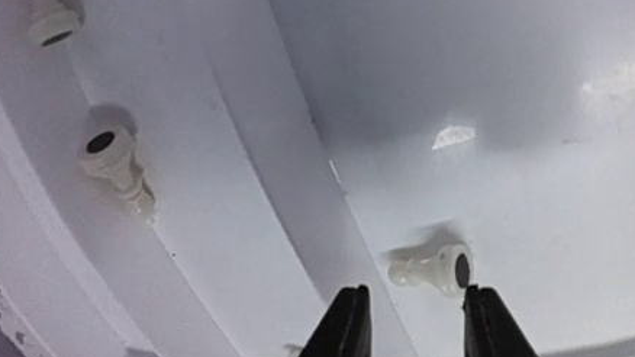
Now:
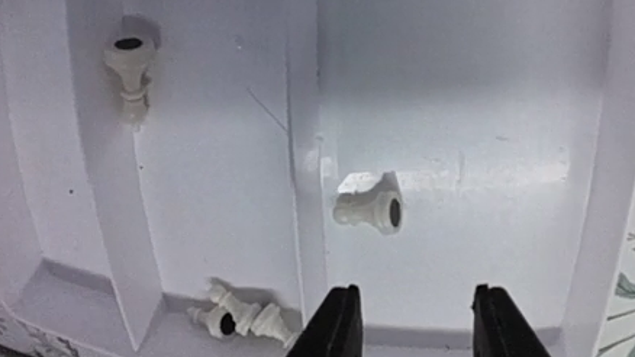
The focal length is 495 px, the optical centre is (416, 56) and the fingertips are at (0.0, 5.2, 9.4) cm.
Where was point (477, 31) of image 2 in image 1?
[499, 10]
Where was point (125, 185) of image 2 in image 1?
[161, 279]
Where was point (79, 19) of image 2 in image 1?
[36, 138]
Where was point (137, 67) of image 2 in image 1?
[119, 163]
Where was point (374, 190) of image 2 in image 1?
[432, 244]
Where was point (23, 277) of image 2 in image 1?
out of view
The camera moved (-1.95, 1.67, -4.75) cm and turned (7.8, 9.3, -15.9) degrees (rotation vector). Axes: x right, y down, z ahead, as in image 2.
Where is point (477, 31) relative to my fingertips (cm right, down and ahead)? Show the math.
In image 1: (499, 10)
Lens distortion: small
Without the rotation = (499, 10) rotated by (-7.8, -9.3, 15.9) degrees = (419, 90)
Parallax in y = 90 − 31 = 59 px
Pixels from centre = 90 − 56 = 34 px
Depth = (focal length × move down − pixels from centre × move ahead) / parallax = (495 × 1.67 − 34 × (-4.75)) / 59 = (826.65 − (-161.5)) / 59 = 988.15 / 59 = 16.7 cm
Right of the camera = (x − centre x) × depth / focal length = (477 − 416) × 16.7 / 495 = 2.1 cm
Down from the camera = (y − centre y) × depth / focal length = (31 − 56) × 16.7 / 495 = -0.8 cm
Offset = (right, down, depth) − fingertips = (2.1, -0.8, 16.7) − (0.0, 5.2, 9.4) = (2.1, -6.0, 7.3) cm
Would the fingertips close on that exact spot? no
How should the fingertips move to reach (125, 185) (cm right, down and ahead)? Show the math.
In image 1: (161, 279)
Lens distortion: too large to triangulate
Depth ≈ 16.9 cm
Right of the camera ≈ -11.5 cm
Down from the camera ≈ 5.1 cm
Offset = (right, down, depth) − fingertips = (-11.5, 5.1, 16.9) − (0.0, 5.2, 9.4) = (-11.5, -0.1, 7.5) cm
Would the fingertips close on that exact spot? no
